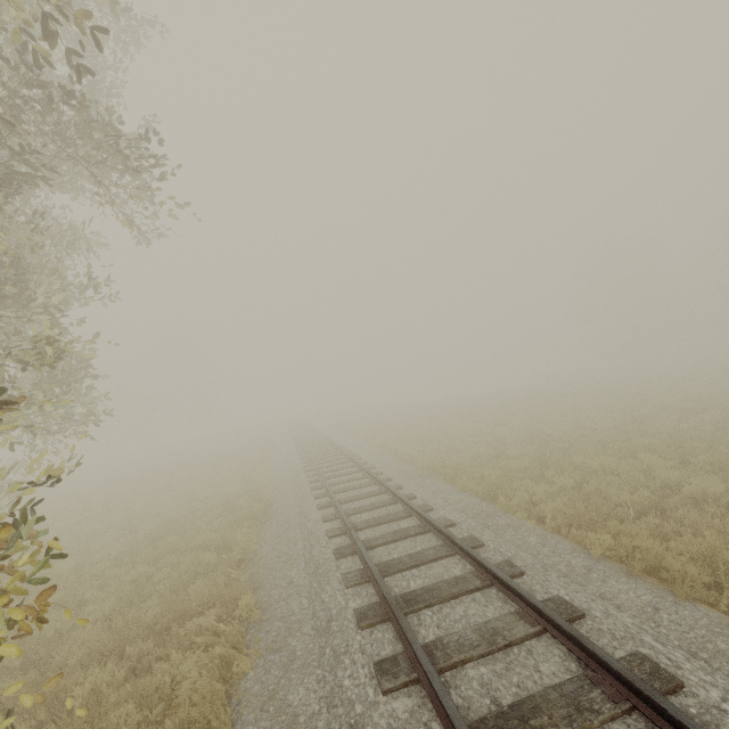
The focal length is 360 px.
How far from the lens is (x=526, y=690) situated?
3.46 metres

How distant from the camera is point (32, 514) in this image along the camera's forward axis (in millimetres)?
3777

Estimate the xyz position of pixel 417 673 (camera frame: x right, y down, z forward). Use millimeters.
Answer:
(551, 3218, 3793)

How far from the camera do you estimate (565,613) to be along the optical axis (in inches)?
170

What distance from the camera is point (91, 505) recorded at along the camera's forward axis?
16391 millimetres

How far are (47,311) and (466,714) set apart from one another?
873 centimetres

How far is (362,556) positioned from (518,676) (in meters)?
3.16

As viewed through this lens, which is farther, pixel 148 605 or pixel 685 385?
pixel 685 385

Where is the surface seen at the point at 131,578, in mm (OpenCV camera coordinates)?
(-5477, 5022, 8570)

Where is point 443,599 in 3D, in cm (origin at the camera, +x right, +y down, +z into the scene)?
(108, 322, 499)

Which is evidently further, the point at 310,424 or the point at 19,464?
the point at 310,424

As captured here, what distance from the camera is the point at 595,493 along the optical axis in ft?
27.9

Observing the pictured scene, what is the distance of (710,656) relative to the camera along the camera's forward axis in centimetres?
364

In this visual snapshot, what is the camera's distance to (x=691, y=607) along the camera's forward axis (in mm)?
4383

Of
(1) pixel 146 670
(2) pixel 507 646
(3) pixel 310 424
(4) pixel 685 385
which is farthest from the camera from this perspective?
(3) pixel 310 424

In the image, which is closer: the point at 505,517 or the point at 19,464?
the point at 505,517

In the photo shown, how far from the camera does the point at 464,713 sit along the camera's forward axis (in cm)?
334

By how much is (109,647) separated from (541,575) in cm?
679

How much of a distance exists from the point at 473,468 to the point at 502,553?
270 inches

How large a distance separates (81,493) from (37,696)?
23.9 metres

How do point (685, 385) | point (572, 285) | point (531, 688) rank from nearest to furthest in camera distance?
1. point (531, 688)
2. point (685, 385)
3. point (572, 285)
